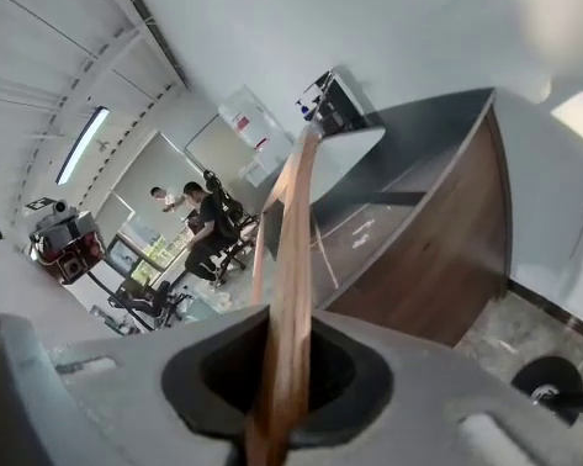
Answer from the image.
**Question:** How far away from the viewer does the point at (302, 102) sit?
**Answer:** 62.3 cm or so.

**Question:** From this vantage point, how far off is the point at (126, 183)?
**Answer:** Depth: 308.9 cm.

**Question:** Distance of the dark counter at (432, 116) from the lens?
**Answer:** The dark counter at (432, 116) sits about 26.1 cm away.

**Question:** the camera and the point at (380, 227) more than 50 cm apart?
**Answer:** No

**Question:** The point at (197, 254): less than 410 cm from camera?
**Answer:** Yes

